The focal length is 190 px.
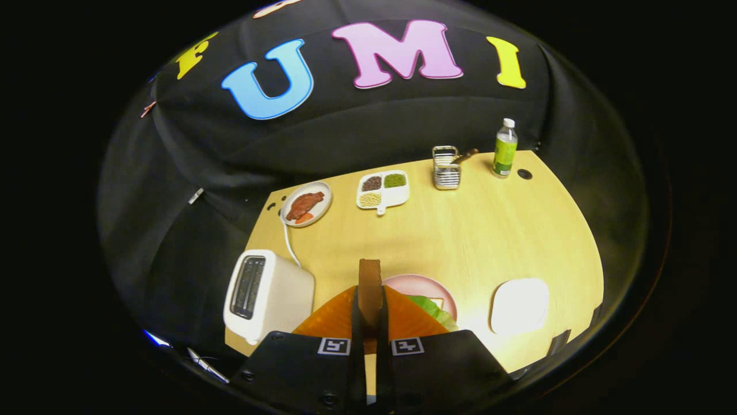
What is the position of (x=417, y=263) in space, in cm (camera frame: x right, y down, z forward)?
(9.7, 12.3, 39.5)

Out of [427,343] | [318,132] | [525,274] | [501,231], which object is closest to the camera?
[427,343]

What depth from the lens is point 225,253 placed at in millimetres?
750

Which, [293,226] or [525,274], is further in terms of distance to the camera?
[293,226]

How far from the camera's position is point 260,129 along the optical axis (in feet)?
1.728

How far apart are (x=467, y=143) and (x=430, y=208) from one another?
14.64 inches

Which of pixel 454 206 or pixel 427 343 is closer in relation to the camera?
pixel 427 343

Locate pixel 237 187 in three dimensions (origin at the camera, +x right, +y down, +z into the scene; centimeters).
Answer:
(-67.4, -15.9, 75.0)

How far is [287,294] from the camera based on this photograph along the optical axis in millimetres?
297

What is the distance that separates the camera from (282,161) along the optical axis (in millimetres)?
664

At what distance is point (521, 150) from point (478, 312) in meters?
0.691

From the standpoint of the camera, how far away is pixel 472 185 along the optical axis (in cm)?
49.2

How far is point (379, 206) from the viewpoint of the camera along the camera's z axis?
1.694ft

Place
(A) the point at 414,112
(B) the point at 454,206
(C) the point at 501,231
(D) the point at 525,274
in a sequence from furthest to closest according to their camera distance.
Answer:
(A) the point at 414,112, (B) the point at 454,206, (C) the point at 501,231, (D) the point at 525,274

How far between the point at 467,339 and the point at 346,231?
0.469m

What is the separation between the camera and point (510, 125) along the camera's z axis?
13.53 inches

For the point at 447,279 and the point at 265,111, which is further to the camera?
the point at 265,111

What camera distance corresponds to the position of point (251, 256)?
31.4 cm

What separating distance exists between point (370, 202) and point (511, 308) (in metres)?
0.476

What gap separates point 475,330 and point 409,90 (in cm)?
71.8

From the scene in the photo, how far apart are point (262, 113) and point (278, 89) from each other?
4.69 inches

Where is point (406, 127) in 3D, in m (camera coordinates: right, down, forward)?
(0.108, -0.336, 0.561)

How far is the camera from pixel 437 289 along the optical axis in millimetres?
331
